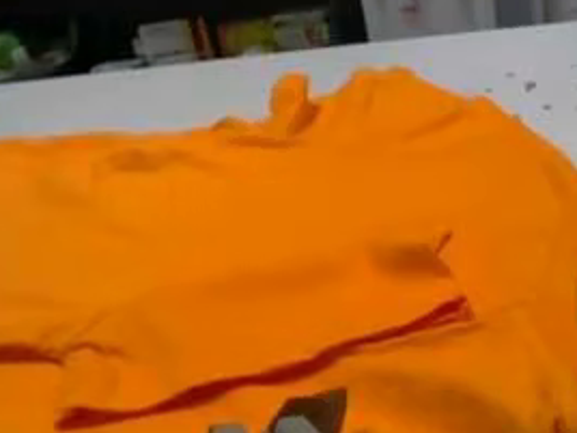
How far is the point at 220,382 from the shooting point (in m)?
0.27

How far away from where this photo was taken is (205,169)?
1.532 feet

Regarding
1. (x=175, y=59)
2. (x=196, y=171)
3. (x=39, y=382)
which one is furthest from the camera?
(x=175, y=59)

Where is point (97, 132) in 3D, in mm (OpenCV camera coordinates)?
(-140, -63, 584)

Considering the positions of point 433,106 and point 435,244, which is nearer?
point 435,244

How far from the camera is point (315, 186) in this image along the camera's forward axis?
414mm

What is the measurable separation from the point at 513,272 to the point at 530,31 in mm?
361

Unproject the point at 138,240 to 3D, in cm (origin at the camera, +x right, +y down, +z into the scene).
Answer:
(-7.7, 1.3, 40.6)

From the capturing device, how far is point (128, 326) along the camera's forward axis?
32.0cm

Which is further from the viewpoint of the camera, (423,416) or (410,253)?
(410,253)

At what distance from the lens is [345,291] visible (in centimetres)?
31.2

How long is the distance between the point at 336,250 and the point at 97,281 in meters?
0.12

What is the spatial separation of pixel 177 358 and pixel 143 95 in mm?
389

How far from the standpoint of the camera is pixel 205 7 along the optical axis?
2.07 m

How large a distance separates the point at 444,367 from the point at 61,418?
0.466ft

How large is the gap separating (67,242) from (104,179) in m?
0.08

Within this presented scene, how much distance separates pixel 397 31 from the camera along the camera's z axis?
1.63 m

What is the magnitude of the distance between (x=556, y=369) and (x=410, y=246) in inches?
3.97

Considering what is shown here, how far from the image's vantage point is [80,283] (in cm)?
37.6

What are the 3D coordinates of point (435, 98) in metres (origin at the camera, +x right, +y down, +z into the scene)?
(0.102, -0.082, 0.483)

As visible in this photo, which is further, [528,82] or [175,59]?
[175,59]

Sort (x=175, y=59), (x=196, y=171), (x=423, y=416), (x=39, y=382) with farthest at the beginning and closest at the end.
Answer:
(x=175, y=59), (x=196, y=171), (x=39, y=382), (x=423, y=416)

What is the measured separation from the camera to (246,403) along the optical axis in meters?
0.26
